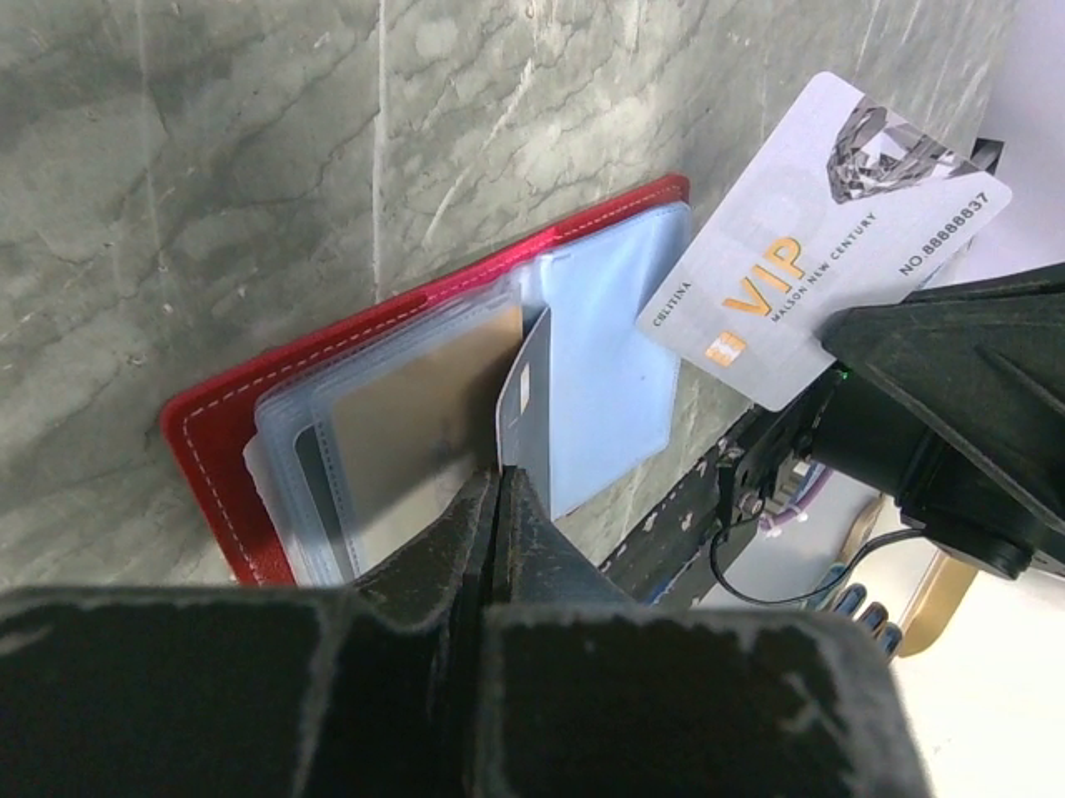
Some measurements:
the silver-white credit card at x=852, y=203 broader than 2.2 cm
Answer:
Yes
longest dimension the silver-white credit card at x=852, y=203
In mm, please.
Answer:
84 mm
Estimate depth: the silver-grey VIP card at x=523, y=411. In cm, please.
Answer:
16.8 cm
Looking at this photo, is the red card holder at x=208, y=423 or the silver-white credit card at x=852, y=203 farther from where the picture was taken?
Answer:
The silver-white credit card
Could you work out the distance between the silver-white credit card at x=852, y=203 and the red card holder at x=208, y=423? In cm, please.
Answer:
15.3 cm
